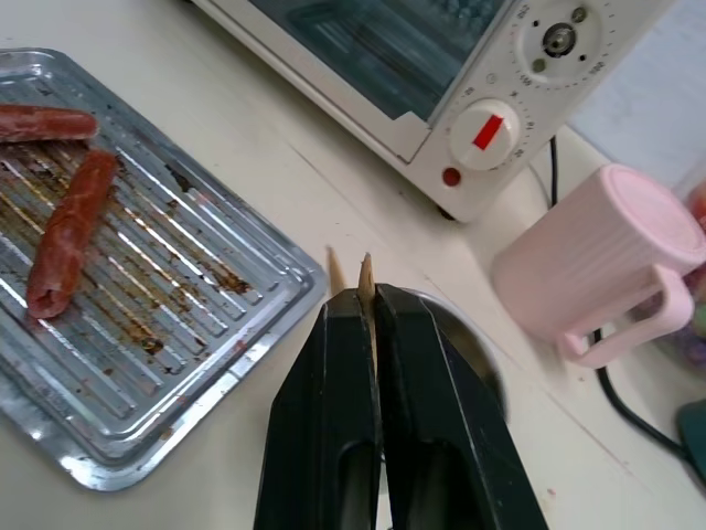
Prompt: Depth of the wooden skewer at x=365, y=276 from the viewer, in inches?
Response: From the lens, the wooden skewer at x=365, y=276 is about 4.0 inches away.

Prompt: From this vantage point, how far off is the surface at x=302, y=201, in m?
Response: The camera sees the surface at x=302, y=201 at a depth of 0.294 metres.

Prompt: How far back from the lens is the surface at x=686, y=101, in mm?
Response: The z-distance from the camera to the surface at x=686, y=101 is 487 millimetres.

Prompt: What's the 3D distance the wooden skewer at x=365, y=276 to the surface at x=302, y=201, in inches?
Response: Measured point to point, the wooden skewer at x=365, y=276 and the surface at x=302, y=201 are 7.9 inches apart.

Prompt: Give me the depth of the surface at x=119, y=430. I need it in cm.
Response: Relative to the camera, the surface at x=119, y=430 sits at a depth of 17.1 centimetres.

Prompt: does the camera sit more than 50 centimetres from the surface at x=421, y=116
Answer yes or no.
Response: No

